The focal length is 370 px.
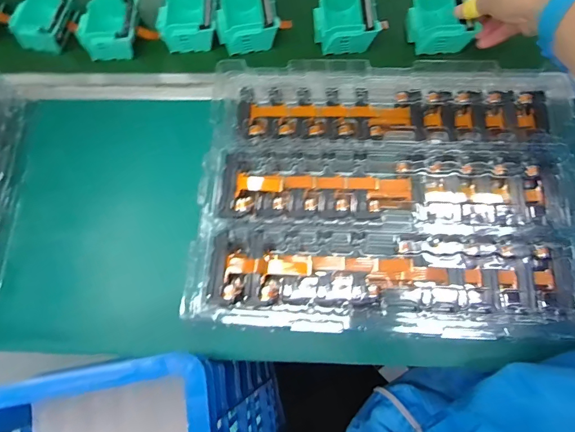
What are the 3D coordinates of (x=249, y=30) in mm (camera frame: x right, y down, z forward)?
(-47, -239, 473)

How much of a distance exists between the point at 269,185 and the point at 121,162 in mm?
251

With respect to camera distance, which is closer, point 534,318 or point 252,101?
point 534,318

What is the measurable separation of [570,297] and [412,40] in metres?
0.35

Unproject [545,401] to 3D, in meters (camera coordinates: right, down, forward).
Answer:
(0.181, 0.129, 0.249)

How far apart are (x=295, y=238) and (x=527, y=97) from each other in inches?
11.64

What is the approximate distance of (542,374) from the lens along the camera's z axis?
272 mm

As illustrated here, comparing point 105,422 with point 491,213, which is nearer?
point 491,213

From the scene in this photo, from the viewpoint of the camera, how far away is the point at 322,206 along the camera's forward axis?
0.38 metres

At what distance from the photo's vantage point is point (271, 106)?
1.402ft

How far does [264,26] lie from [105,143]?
26.1 cm

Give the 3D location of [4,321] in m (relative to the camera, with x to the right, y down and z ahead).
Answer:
(-0.315, 0.117, 0.476)

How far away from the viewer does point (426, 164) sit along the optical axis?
369 millimetres

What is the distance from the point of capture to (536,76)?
0.37m

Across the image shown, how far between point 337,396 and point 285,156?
55.2 centimetres

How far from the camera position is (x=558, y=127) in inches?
14.40

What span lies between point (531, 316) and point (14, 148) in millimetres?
602

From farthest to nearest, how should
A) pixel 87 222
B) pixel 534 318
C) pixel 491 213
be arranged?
pixel 87 222 → pixel 491 213 → pixel 534 318

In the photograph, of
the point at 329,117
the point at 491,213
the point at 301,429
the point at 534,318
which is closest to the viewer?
the point at 534,318

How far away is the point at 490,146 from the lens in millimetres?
351

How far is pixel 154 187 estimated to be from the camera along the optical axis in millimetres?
550

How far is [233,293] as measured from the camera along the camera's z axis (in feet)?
1.18

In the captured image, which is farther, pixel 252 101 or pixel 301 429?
pixel 301 429
